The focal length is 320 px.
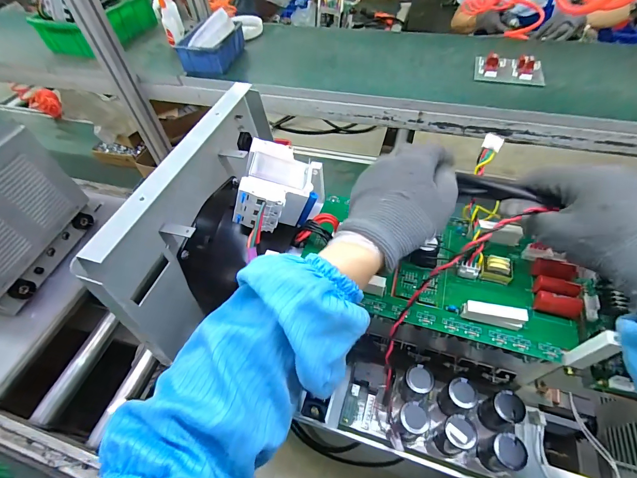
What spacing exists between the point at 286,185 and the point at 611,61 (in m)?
0.70

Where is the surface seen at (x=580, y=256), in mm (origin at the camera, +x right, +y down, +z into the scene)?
(199, 14, 245)

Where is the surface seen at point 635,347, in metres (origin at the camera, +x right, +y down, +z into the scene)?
(0.213, 0.073, 0.217)

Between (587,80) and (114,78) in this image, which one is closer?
(587,80)

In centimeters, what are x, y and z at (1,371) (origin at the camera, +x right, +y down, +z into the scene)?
(-68.8, 28.7, 71.1)

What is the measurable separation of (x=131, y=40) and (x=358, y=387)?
3.120 feet

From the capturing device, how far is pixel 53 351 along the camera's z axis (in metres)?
0.80

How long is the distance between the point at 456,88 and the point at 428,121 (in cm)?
8.4

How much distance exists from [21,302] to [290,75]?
813 mm

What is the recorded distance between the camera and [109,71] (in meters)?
0.66

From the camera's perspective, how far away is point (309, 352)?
8.28 inches

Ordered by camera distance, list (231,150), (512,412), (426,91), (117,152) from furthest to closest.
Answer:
1. (117,152)
2. (426,91)
3. (231,150)
4. (512,412)

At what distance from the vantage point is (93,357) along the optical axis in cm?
76.1

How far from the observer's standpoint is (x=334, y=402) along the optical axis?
0.41m

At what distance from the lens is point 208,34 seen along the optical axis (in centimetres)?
63.5

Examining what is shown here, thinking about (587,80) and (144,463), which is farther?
(587,80)

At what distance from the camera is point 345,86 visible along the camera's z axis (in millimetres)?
632

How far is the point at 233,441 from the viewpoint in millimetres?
200

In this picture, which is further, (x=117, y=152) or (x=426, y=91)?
(x=117, y=152)

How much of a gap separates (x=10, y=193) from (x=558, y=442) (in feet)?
3.74

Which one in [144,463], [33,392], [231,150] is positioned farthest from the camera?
[33,392]

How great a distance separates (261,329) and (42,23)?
0.95 meters

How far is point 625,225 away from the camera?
0.23 metres
